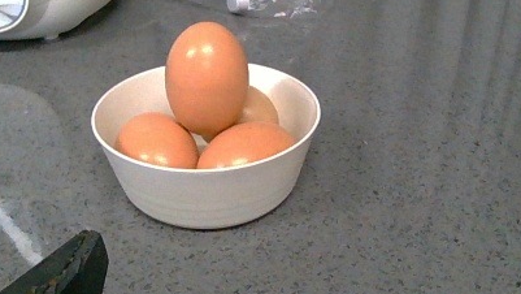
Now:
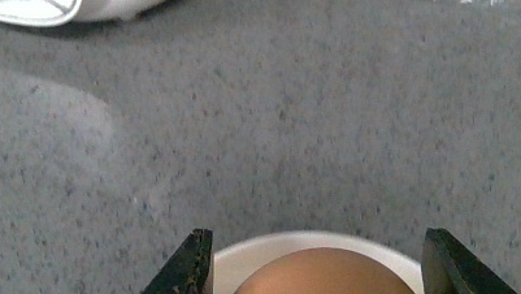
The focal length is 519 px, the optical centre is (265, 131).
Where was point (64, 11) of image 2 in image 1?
[13, 19]
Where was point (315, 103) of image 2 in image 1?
hidden
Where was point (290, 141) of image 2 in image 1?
hidden
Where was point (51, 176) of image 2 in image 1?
[16, 106]
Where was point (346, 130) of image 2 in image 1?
hidden
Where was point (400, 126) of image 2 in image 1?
hidden
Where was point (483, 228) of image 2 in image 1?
hidden
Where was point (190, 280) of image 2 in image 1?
on the gripper
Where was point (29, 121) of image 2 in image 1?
out of view
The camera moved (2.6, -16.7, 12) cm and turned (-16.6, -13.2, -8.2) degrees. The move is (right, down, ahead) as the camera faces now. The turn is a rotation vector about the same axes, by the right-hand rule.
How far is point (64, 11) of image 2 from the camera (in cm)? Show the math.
Match in image 1: (13, 19)
Lens distortion: small
With the camera's turn undone = (13, 19) rotated by (16.6, 13.2, 8.2) degrees = (158, -166)
Shift in y = -166 - 11 = -177 px
Pixels from centre = -166 - 131 = -297 px
Depth = (focal length × move down - pixels from centre × move ahead) / shift = (519 × (-16.7) - (-297) × 12) / (-177) = (-8667.3 - (-3564)) / (-177) = -5103.3 / (-177) = 28.8 cm
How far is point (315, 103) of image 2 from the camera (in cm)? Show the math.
Match in image 1: hidden, so can't triangulate
Estimated depth ≈ 28.4 cm
